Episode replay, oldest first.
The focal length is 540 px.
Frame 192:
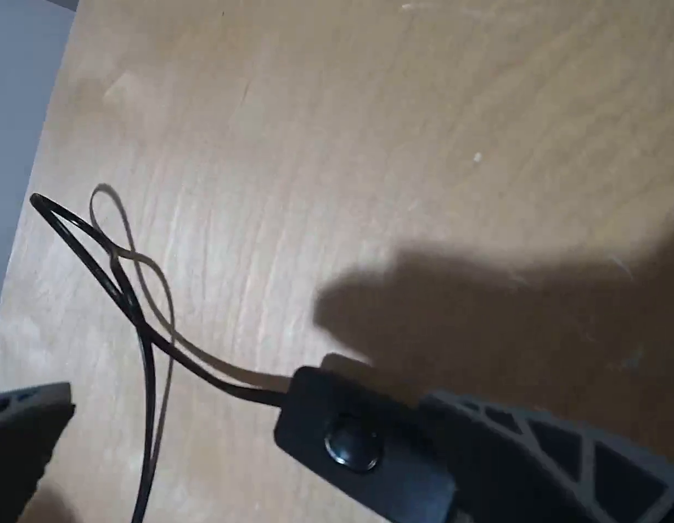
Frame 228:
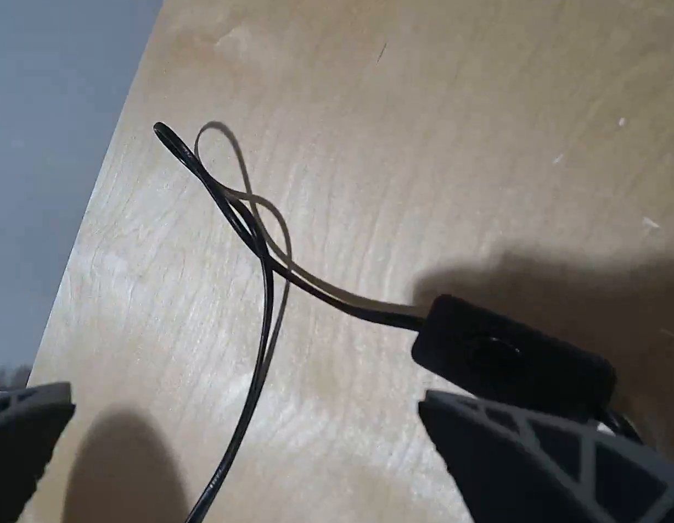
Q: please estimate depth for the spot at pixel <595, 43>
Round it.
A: 7 inches
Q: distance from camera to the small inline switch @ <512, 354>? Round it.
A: 6 inches
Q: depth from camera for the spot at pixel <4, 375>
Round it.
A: 60 inches
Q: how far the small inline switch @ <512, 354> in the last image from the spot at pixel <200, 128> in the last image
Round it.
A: 10 inches
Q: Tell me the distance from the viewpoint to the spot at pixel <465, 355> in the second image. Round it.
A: 7 inches
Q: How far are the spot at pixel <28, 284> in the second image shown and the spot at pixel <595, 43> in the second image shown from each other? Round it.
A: 66 inches
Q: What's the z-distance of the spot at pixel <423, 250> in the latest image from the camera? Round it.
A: 8 inches
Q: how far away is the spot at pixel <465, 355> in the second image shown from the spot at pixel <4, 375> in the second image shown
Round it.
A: 70 inches
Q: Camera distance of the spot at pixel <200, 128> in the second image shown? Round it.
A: 13 inches
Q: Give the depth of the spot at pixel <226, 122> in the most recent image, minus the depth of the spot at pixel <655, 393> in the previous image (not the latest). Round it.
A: 8 inches
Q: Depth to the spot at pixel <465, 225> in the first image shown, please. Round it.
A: 6 inches
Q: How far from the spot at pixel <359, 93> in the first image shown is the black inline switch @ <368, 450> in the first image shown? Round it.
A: 4 inches
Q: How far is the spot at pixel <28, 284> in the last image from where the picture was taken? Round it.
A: 59 inches
